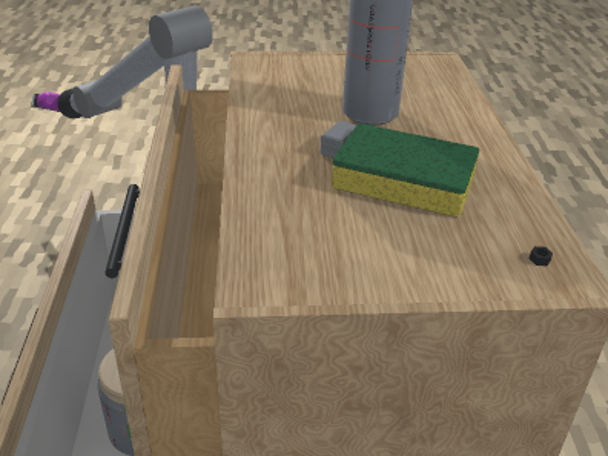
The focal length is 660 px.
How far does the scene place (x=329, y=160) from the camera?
0.55 meters

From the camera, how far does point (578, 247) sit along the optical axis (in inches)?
18.27

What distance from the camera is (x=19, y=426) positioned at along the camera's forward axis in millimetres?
563

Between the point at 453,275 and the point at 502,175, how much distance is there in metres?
0.14

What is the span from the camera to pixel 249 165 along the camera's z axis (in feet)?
1.77

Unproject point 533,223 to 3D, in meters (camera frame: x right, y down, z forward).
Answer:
(0.168, -0.004, 0.486)

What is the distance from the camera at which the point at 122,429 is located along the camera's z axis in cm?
65.9

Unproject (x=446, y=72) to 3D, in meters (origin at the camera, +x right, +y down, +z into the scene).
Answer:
(0.151, -0.165, 0.702)

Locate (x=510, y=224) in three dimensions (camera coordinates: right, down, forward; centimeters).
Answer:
(15.1, -0.2, 48.4)

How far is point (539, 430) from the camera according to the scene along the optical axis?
19.18 inches

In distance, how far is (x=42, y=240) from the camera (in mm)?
1250

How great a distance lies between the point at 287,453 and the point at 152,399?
4.13 inches

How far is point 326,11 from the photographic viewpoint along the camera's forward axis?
2335mm

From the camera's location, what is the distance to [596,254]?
4.144ft

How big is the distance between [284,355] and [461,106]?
0.34m

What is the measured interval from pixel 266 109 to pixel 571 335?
0.34 meters
